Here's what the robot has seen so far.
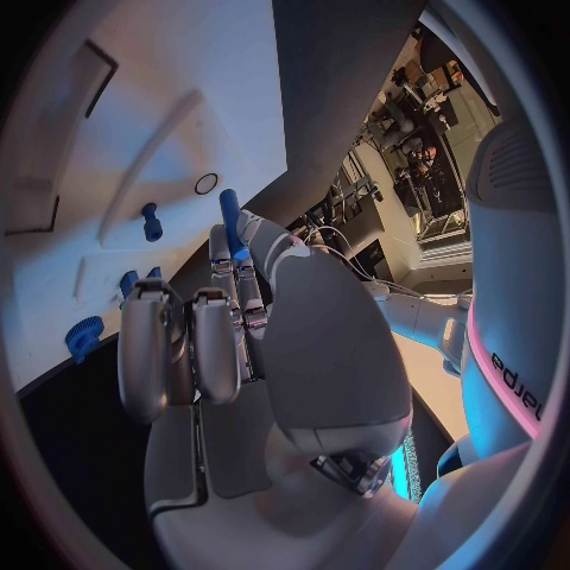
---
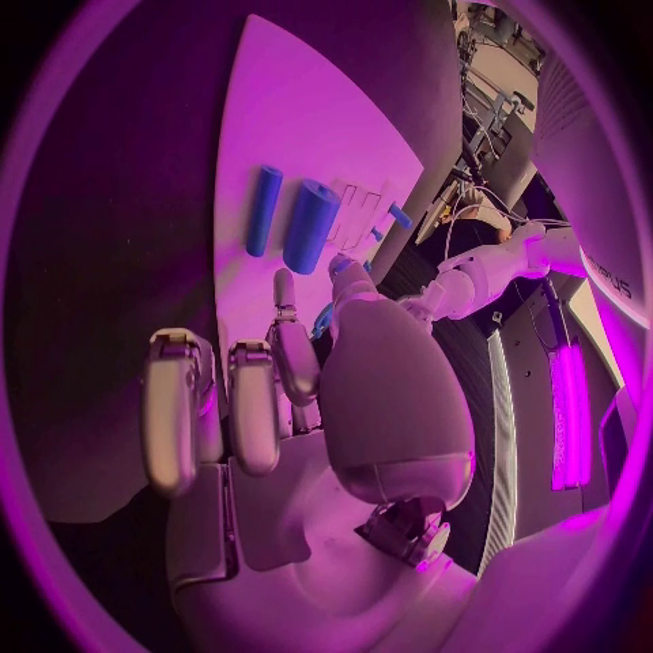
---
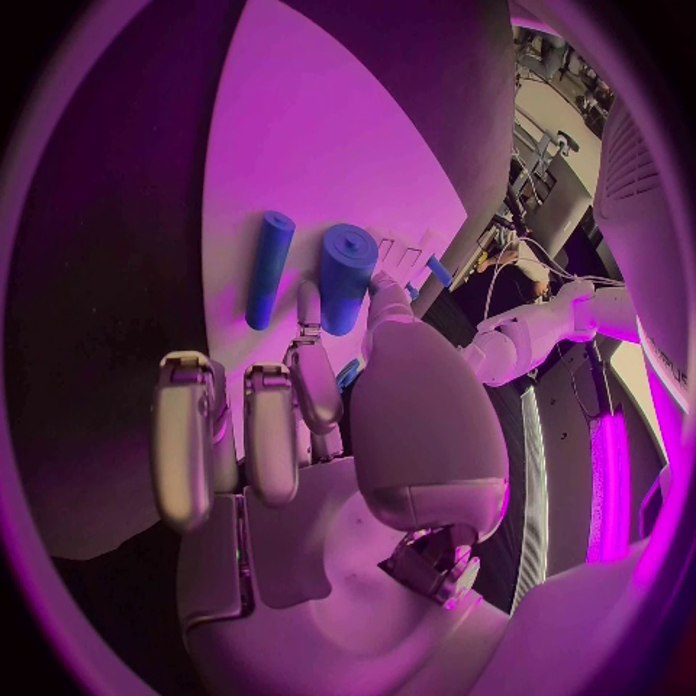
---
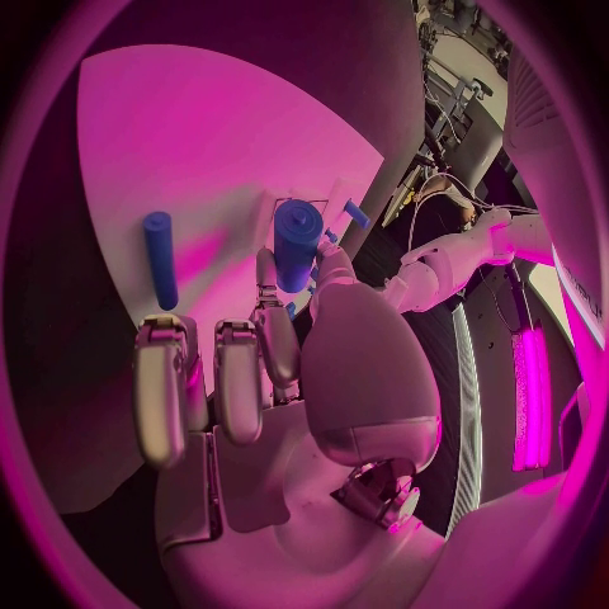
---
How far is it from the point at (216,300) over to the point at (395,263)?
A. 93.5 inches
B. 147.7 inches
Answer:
A
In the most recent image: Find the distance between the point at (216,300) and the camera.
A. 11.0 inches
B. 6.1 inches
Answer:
B
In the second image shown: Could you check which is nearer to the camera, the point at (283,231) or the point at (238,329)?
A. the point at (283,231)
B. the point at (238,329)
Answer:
A
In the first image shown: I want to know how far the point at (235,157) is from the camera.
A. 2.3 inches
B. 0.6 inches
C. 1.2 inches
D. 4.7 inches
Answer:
D
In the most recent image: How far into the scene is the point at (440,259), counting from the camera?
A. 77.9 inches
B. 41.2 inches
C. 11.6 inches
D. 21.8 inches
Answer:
C
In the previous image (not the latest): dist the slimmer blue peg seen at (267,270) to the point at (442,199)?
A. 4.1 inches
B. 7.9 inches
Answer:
B
